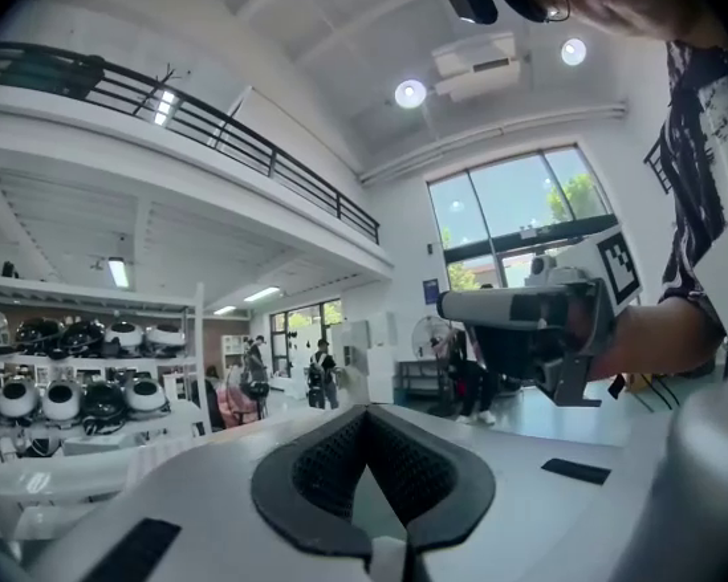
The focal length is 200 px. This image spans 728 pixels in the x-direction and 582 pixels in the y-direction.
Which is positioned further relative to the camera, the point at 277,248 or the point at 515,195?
the point at 515,195

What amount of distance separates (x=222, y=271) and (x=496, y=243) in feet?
17.046

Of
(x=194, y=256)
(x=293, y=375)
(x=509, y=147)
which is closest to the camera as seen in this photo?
(x=194, y=256)

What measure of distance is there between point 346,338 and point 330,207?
2591 mm

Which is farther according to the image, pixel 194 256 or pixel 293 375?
pixel 293 375

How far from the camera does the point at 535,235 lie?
9.999 feet

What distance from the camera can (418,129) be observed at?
3997mm

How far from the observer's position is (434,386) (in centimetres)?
326.2

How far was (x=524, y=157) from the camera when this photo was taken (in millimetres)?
3222

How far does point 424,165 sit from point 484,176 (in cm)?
133.8

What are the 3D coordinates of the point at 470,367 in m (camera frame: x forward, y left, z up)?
(2.479, -1.482, -1.054)

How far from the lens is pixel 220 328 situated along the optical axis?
5.532 metres

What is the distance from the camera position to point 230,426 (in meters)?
1.944

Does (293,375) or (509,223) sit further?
(293,375)

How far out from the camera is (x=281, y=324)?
5885 millimetres

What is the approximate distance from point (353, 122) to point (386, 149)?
1052 millimetres

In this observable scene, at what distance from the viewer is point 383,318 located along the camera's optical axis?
3867 millimetres

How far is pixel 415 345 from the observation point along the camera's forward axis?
3653mm

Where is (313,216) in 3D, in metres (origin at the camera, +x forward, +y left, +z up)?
(2.329, 0.604, 0.904)

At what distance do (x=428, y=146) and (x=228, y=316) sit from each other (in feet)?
23.532

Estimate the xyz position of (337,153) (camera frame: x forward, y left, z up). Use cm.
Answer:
(389.4, 56.2, 299.1)

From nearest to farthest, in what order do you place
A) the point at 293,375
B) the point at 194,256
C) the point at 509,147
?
1. the point at 194,256
2. the point at 509,147
3. the point at 293,375

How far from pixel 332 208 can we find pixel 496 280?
3243 mm
